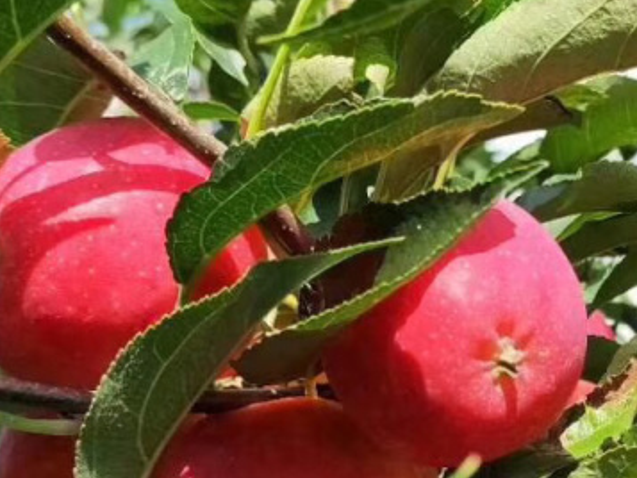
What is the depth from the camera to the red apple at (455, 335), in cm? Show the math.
Edge pixels: (365, 428), (570, 260)
Actual span parallel to the image plane ≈ 3.7 cm
Span in pixels = √((570 − 365)² + (428 − 260)²) = 265 px
Focal length ≈ 1630 px
Distance = focal length × actual span ÷ span in pixels = 1630 × 3.7 ÷ 265 = 22.8 cm
